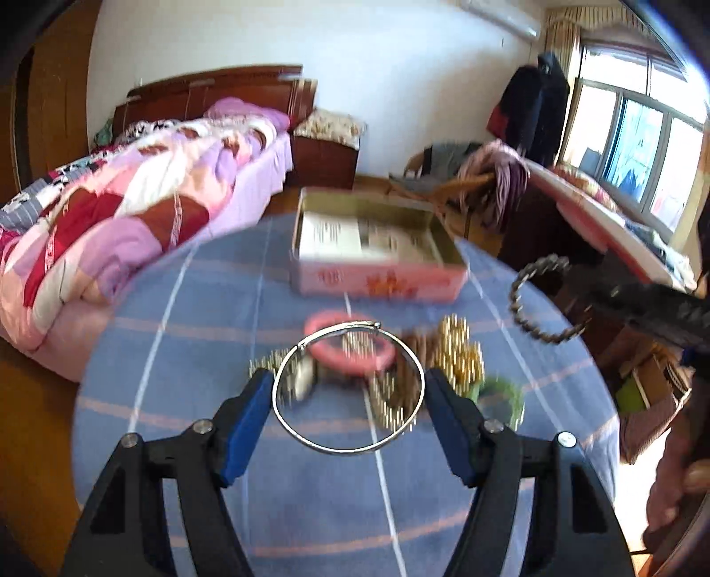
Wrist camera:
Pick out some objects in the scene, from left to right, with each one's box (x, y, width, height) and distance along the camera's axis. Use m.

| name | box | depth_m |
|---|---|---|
| wooden nightstand | [286, 136, 73, 54] | 1.893 |
| pink tin box | [290, 188, 178, 114] | 0.355 |
| pink bangle | [304, 310, 92, 66] | 0.200 |
| wooden chair | [386, 151, 110, 87] | 1.027 |
| green bangle | [468, 376, 57, 55] | 0.205 |

